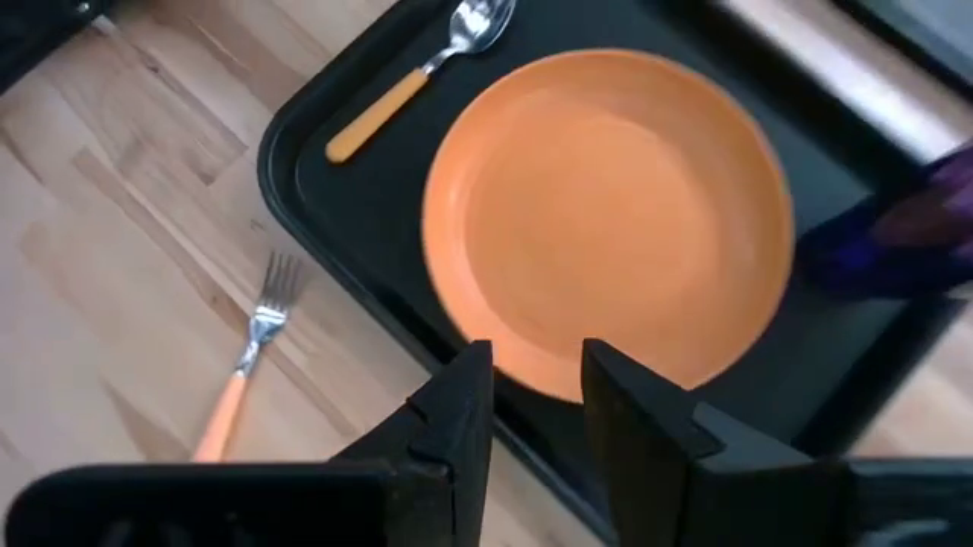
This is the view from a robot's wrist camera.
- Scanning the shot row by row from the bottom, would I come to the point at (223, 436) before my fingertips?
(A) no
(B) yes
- B
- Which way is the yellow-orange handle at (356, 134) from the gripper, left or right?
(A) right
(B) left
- B
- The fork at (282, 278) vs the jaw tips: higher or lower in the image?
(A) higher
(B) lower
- A
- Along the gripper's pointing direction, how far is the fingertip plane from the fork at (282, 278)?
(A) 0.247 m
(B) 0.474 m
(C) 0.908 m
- A
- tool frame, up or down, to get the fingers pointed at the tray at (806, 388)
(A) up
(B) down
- B
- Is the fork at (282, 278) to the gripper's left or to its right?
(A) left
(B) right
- A
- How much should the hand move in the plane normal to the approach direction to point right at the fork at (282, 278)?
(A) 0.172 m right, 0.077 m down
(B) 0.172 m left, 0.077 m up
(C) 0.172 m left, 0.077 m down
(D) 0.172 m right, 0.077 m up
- C
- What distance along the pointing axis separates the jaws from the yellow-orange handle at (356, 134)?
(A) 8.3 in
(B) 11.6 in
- B
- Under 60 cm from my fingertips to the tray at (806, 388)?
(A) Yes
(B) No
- A
